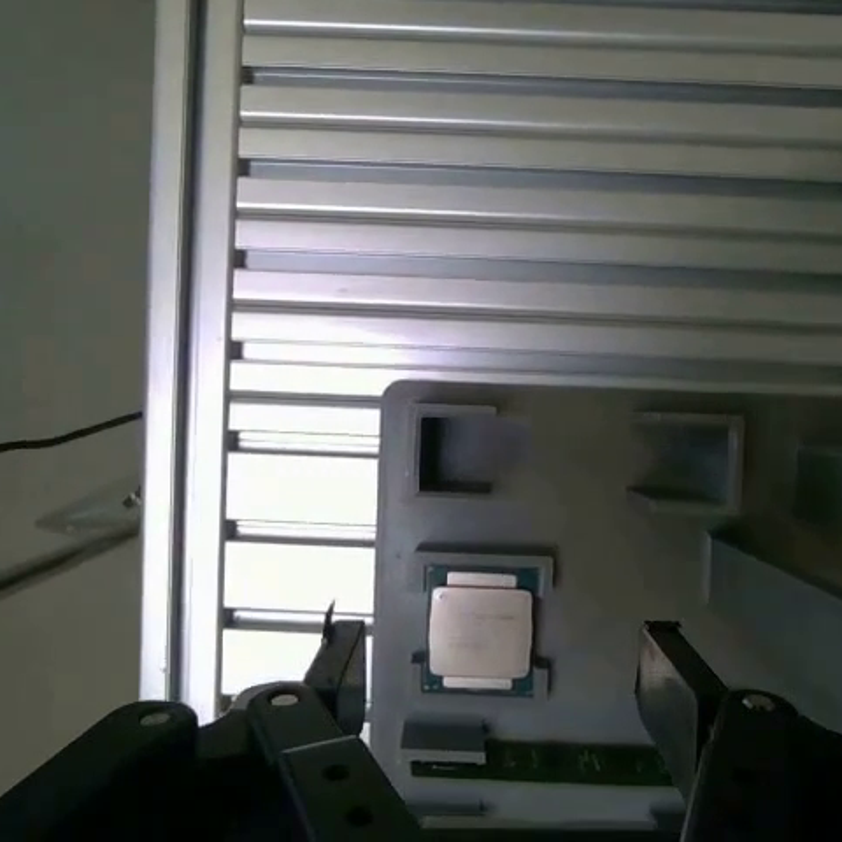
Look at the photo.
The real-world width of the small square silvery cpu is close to 4 centimeters.
